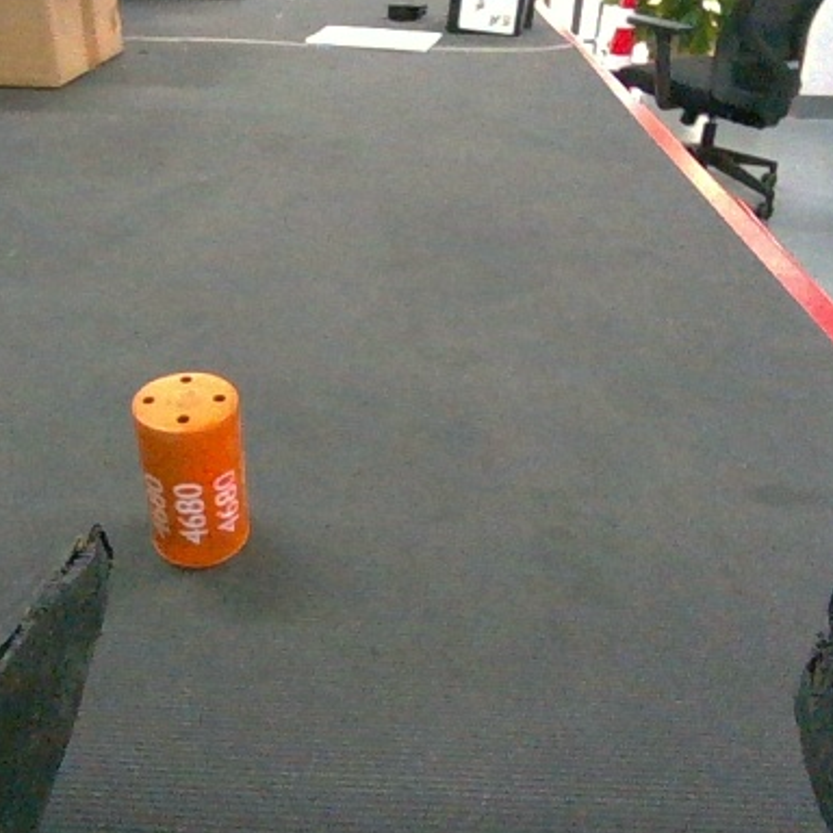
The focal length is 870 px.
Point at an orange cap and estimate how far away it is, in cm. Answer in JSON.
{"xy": [194, 469], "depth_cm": 37.2}
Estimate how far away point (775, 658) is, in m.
0.371
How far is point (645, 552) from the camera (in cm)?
42.3
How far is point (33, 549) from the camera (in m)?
0.411
